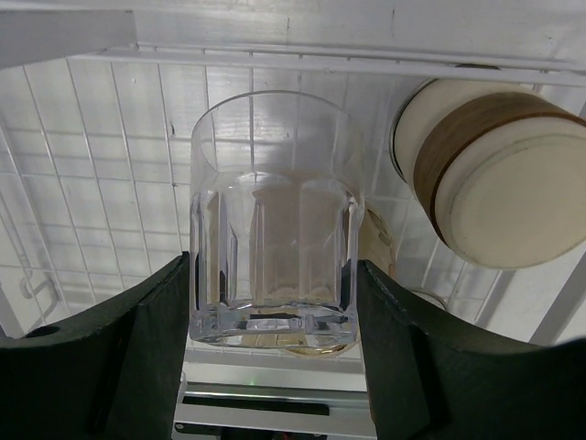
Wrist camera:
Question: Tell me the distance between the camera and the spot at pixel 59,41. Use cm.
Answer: 11.7 centimetres.

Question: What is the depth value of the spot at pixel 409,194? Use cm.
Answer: 28.1 centimetres.

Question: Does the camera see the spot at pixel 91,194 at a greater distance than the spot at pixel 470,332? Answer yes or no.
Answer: Yes.

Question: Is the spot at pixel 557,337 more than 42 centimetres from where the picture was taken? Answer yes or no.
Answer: No.

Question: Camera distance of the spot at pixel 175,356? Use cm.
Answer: 11.5 centimetres.

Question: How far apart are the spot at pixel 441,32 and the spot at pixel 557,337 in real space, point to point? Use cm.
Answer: 19.5 centimetres.

